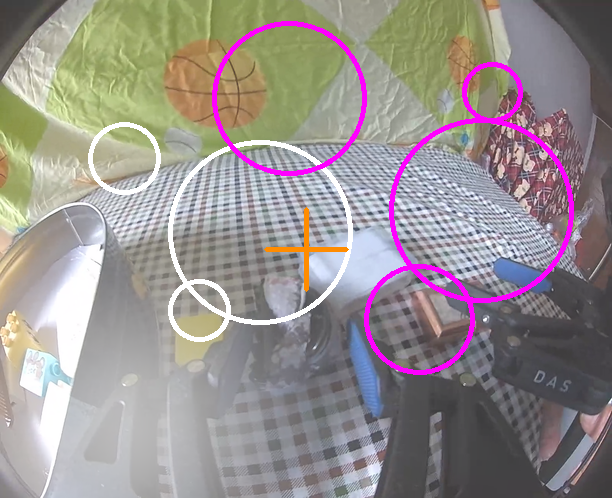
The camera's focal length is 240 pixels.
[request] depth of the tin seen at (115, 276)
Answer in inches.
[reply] Estimated at 3.8 inches.
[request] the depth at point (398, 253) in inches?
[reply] Maybe 6.6 inches.
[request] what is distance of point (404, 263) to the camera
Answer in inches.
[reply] I'd estimate 6.3 inches.
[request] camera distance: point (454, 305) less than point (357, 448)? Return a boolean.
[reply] False
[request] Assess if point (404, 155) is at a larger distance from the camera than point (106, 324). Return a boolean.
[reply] True
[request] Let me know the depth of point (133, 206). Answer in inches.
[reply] Roughly 10.0 inches.
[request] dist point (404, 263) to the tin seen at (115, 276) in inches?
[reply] Estimated: 7.3 inches.
